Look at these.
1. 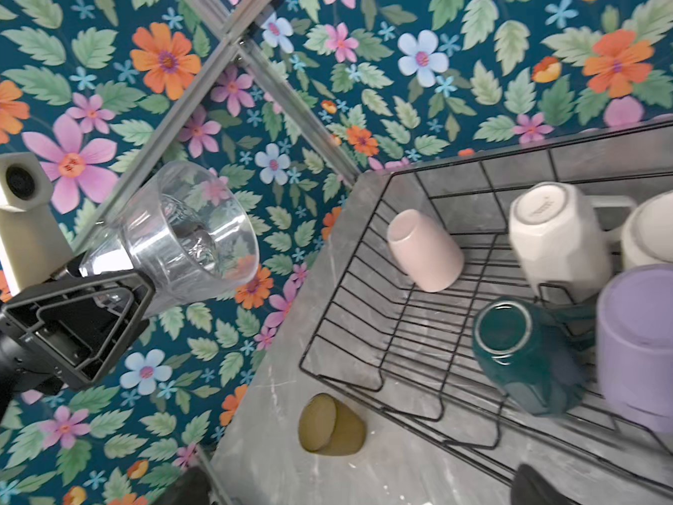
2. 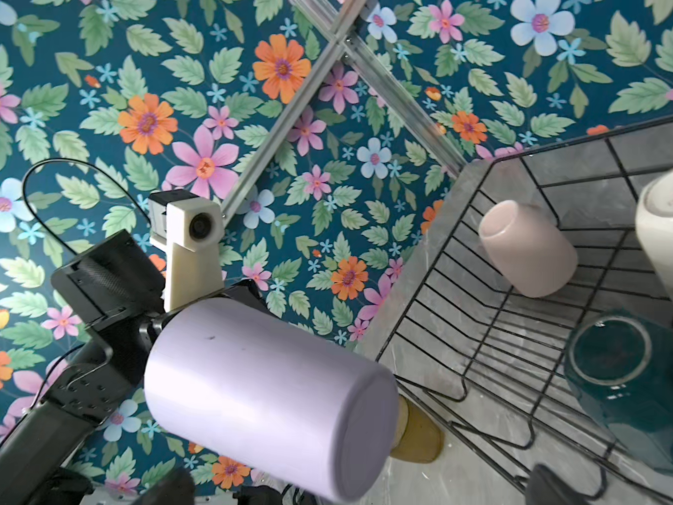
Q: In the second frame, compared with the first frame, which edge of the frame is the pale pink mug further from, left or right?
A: Left
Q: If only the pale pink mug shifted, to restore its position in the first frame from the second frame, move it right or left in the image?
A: Left
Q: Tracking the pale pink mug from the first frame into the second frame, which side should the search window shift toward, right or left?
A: Right
